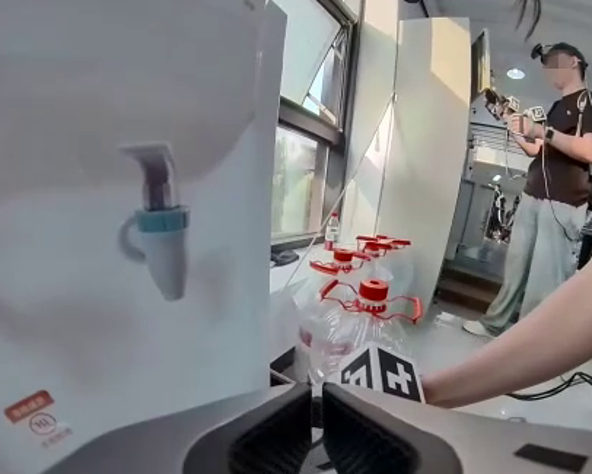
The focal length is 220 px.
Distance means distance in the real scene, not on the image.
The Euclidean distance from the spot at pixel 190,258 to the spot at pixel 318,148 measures 1375 mm.
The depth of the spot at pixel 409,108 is 1088 mm.
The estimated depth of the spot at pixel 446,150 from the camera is 984 mm.
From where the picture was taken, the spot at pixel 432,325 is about 1237 mm away.
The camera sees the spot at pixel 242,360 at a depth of 194 mm.
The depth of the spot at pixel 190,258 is 137 mm.
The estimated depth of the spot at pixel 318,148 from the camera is 1368 mm.
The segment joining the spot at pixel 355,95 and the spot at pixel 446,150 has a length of 667 mm.
